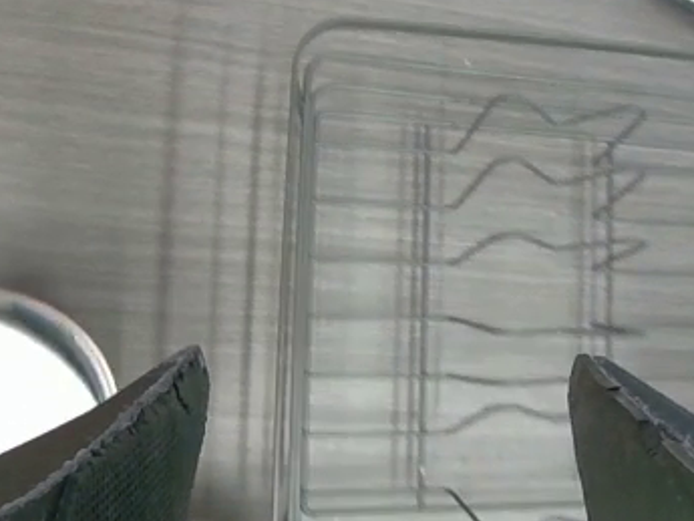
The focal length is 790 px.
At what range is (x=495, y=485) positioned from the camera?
0.444m

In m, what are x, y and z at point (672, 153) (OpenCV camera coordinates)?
(0.201, -0.066, 0.471)

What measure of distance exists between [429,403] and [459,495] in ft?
0.182

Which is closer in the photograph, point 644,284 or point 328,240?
point 328,240

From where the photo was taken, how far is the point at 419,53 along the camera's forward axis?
1.471ft

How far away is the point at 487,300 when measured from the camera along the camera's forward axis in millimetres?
448

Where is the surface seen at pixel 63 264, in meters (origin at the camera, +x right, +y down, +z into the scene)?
(-0.143, 0.002, 0.414)

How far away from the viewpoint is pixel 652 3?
1.552 ft

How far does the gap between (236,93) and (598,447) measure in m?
0.343

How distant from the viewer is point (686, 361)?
46.6 cm

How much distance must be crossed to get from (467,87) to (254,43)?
122mm

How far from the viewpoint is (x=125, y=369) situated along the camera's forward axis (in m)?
0.416

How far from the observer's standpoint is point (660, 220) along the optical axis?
46.7 centimetres

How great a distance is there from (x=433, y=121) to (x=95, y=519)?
0.379 meters

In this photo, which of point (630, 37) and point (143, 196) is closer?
point (143, 196)

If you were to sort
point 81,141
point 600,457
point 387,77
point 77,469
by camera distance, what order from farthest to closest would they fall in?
point 387,77 > point 81,141 > point 600,457 > point 77,469

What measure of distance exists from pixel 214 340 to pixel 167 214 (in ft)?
0.232

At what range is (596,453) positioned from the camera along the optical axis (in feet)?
0.418

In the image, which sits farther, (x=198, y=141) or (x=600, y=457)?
(x=198, y=141)

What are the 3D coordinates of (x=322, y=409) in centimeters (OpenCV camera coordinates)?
(-1.2, 8.1, 43.1)

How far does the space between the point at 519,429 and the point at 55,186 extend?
11.17 inches

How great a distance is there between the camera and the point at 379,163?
0.442m

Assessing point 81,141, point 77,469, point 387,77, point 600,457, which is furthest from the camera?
point 387,77
